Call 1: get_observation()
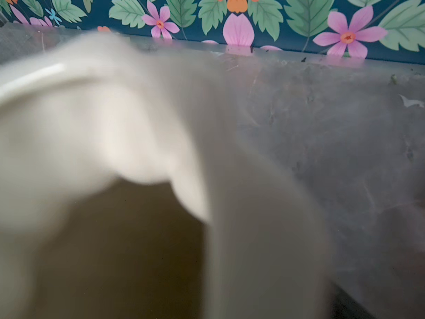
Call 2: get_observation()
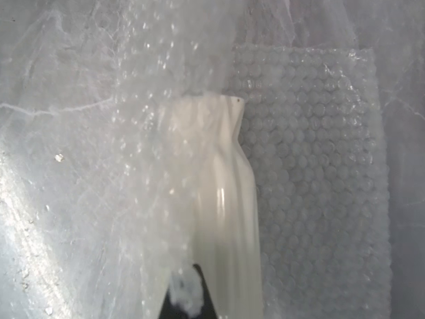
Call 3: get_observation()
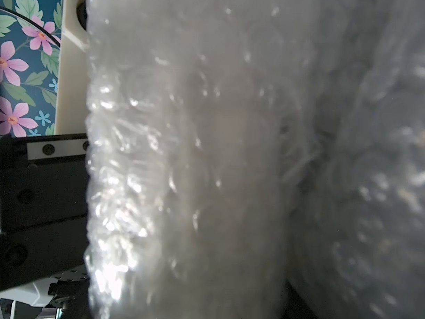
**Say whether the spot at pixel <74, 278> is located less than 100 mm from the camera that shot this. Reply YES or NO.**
NO.

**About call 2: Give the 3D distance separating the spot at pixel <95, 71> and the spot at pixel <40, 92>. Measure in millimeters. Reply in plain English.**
38 mm or so.

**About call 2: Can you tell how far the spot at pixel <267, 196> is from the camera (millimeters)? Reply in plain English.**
It's roughly 193 mm from the lens.

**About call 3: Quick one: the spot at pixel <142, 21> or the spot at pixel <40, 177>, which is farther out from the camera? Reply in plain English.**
The spot at pixel <40, 177>, I'd say.

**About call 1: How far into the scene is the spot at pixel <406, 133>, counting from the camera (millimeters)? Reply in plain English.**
The depth is 227 mm.

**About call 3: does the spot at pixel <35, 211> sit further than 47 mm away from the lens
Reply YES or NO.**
YES.

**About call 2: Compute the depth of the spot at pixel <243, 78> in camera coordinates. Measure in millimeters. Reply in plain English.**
Depth: 184 mm.

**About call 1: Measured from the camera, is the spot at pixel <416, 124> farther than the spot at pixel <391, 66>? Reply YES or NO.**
NO.

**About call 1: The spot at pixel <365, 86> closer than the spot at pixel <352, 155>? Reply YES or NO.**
NO.

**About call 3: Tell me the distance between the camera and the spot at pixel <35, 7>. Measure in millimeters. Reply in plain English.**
Around 423 mm.

